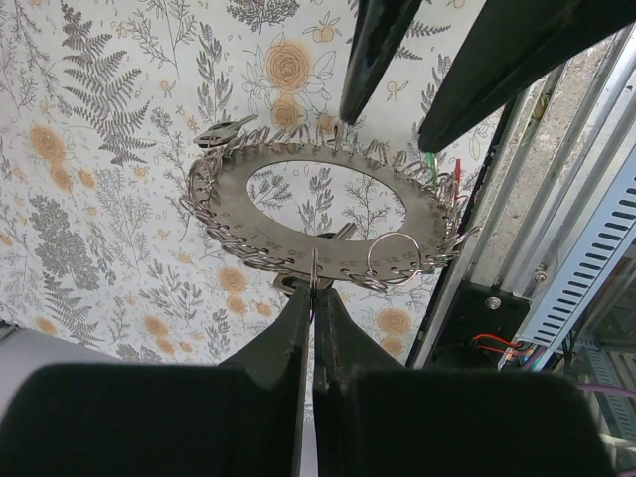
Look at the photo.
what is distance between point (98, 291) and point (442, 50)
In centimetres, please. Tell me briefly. As the crow flies, point (98, 291) to point (442, 50) is 54.4 centimetres.
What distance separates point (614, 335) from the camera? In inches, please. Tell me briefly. Measured from the camera, point (614, 335) is 35.6 inches away.
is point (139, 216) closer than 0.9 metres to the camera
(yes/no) Yes.
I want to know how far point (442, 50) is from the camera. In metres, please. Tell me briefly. From where the picture was taken, point (442, 50) is about 0.293 metres away.
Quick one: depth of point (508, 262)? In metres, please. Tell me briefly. From the viewpoint of this photo, point (508, 262) is 0.370 metres away.
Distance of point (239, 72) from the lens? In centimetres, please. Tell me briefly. The estimated depth of point (239, 72) from the camera is 34.2 centimetres.
